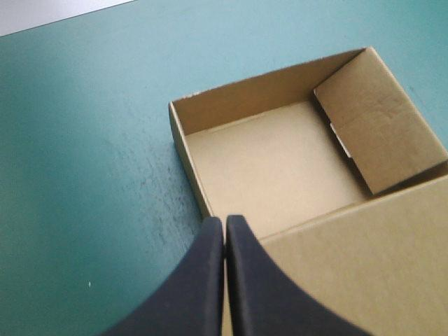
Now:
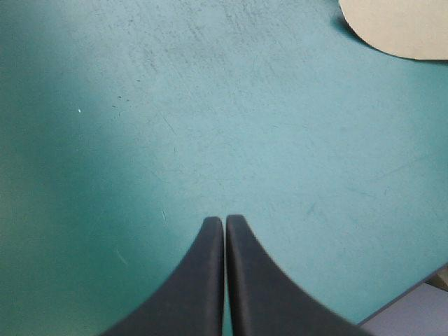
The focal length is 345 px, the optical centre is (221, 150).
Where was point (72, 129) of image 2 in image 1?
[82, 306]
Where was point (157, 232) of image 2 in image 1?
out of view
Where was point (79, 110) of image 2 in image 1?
[89, 285]
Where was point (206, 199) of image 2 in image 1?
out of view
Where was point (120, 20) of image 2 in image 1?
[132, 182]
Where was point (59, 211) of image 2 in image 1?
out of view
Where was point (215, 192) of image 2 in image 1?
out of view
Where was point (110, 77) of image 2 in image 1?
[120, 247]
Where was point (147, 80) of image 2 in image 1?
[155, 253]
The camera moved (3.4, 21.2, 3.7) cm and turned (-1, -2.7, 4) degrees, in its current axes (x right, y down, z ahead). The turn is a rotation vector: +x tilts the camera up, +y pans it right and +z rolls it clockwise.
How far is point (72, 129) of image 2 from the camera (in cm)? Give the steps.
Match in image 1: (82, 306)
Lens distortion: small
Without the rotation = (82, 306) rotated by (1, 2.7, -4) degrees = (112, 305)
Disparity in y = 305 - 129 = 176 px
Pixels from centre = 305 - 150 = 155 px
Depth = (focal length · move down - pixels from centre · move ahead) / disparity = (345 · 21.2 - 155 · 3.7) / 176 = (7314 - 573.5) / 176 = 6740.5 / 176 = 38.3 cm
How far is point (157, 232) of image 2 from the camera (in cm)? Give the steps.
Match in image 1: out of view, so can't triangulate
Depth ≈ 34.2 cm
